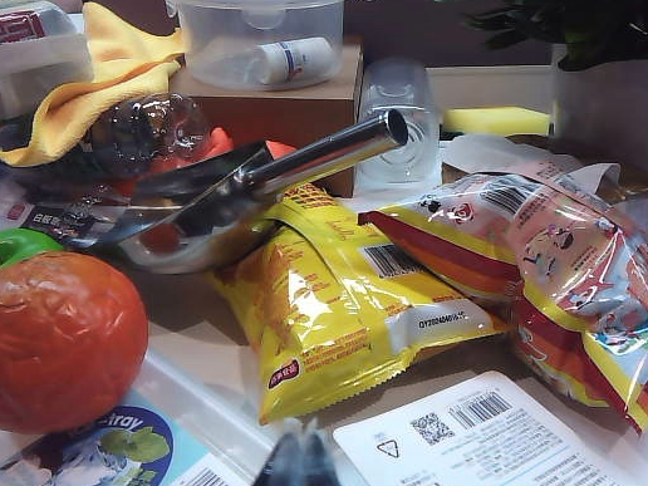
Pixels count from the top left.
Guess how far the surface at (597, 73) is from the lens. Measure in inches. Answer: 15.3 in.
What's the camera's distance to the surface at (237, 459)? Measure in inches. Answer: 9.4 in.
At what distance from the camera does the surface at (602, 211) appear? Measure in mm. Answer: 285 mm.
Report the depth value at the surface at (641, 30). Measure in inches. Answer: 13.0 in.
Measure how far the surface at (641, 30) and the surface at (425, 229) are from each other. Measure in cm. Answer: 18.6 cm.
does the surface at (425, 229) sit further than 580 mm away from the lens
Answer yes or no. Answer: No.
